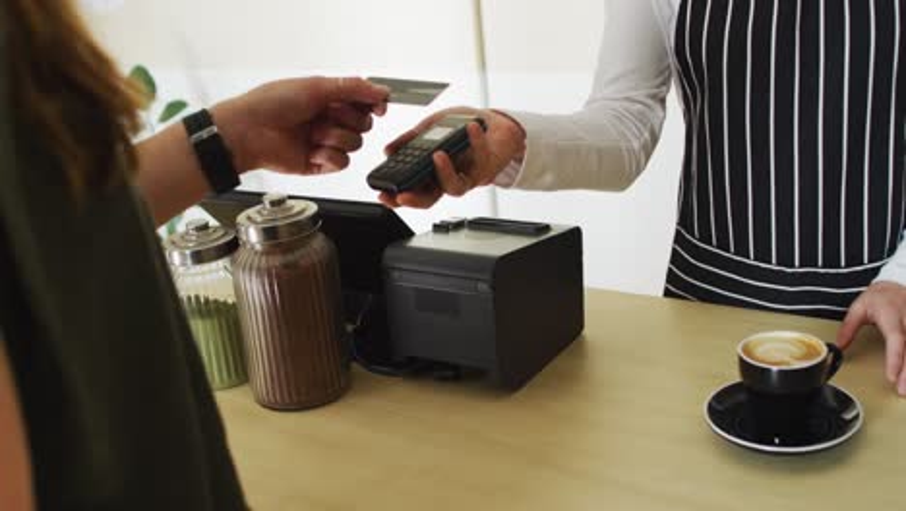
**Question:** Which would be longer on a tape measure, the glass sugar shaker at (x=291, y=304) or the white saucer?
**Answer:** the glass sugar shaker

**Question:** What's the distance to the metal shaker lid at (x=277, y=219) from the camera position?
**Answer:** 5 feet

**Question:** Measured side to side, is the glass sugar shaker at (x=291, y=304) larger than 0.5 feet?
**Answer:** no

